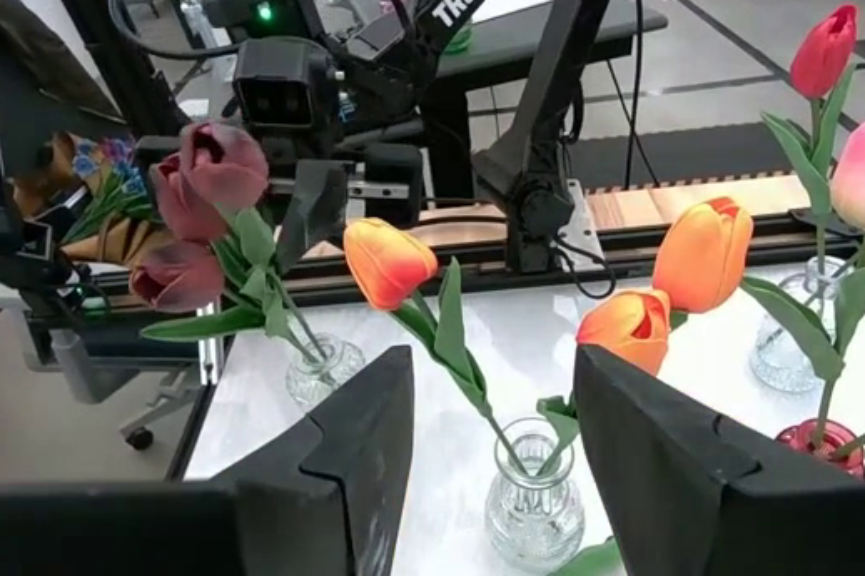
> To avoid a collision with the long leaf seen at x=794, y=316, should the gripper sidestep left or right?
left
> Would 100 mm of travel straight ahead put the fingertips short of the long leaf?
yes
